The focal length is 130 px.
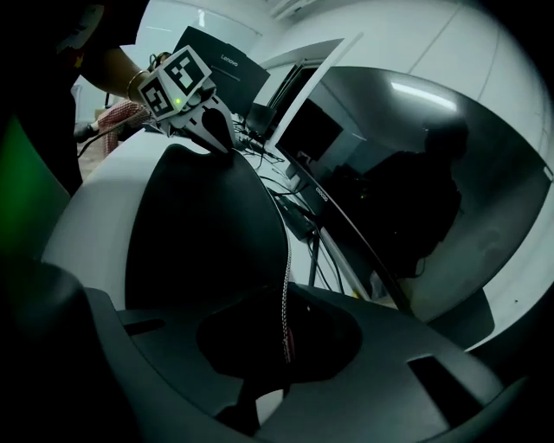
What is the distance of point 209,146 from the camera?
0.20 meters

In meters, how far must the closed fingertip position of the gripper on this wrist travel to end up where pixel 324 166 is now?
0.28

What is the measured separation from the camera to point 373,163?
202 millimetres

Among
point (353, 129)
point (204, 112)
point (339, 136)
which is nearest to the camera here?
point (204, 112)

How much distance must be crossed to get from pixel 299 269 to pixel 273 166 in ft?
1.64

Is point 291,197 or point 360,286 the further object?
point 291,197

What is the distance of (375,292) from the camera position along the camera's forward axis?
230 mm

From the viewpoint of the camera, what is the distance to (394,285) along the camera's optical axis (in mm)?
155

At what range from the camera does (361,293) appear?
0.891 ft

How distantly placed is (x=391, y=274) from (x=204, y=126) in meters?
0.43

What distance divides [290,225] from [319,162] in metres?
0.17

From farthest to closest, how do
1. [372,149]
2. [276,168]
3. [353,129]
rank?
[276,168], [353,129], [372,149]

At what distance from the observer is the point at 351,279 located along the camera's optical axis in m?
0.29

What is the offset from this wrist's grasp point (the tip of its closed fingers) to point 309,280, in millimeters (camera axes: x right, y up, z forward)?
(60, -62, 126)

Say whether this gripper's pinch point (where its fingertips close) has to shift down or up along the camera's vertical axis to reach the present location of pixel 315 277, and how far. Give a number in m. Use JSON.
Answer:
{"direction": "down", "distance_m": 0.062}

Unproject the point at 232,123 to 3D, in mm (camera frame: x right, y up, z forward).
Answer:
(-99, 194, 219)

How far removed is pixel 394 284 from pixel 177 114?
0.41 m

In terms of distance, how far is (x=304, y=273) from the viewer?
24.4cm

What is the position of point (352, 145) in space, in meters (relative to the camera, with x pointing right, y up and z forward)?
(0.149, 0.156, 0.234)

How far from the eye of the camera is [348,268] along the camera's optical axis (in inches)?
12.30

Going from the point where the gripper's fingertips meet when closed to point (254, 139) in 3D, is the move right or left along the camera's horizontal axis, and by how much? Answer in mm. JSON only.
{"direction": "left", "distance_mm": 156}

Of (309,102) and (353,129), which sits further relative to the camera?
(309,102)

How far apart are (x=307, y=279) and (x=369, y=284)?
0.17 m

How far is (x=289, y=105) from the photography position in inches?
46.18

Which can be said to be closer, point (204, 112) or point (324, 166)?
point (204, 112)

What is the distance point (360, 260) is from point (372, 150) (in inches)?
9.89

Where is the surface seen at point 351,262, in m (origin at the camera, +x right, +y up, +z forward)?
(0.185, -0.112, 0.313)
